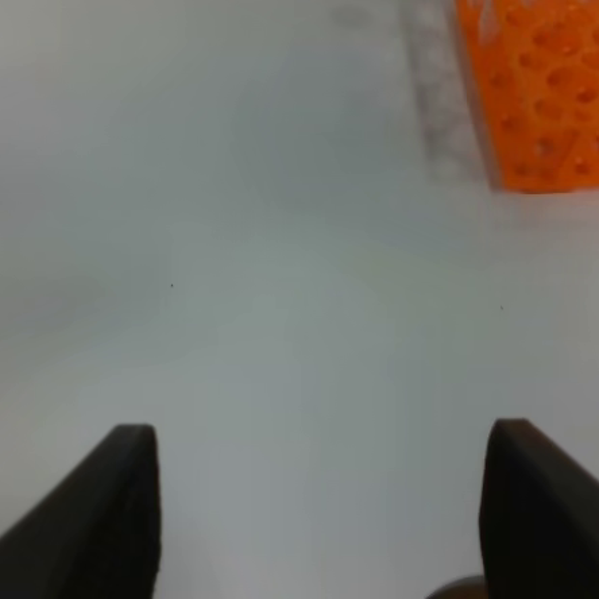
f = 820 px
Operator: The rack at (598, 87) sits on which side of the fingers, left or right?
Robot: right
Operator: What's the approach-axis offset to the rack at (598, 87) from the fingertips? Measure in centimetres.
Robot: 37.0 centimetres
